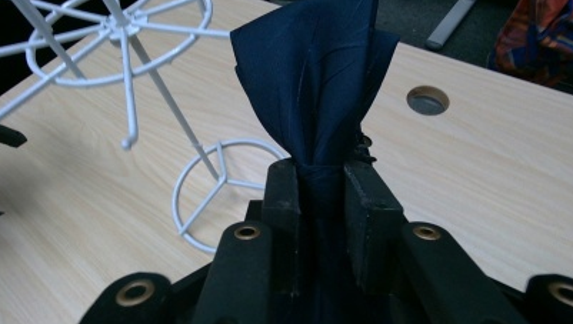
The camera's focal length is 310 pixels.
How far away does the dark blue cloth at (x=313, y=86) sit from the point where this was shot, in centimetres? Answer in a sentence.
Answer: The dark blue cloth at (x=313, y=86) sits 9.6 centimeters from the camera.
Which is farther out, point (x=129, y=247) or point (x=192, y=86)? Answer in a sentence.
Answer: Of point (x=129, y=247) and point (x=192, y=86), the one with the larger depth is point (x=192, y=86).
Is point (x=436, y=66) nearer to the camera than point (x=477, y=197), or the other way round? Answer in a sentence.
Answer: Looking at point (x=477, y=197) and point (x=436, y=66), the camera sits closer to point (x=477, y=197).
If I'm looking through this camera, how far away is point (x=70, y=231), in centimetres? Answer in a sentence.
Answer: The range from the camera to point (x=70, y=231) is 33.9 centimeters.
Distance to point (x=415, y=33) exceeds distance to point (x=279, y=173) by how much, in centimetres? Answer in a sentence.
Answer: The depth of point (x=415, y=33) exceeds that of point (x=279, y=173) by 117.2 centimeters.
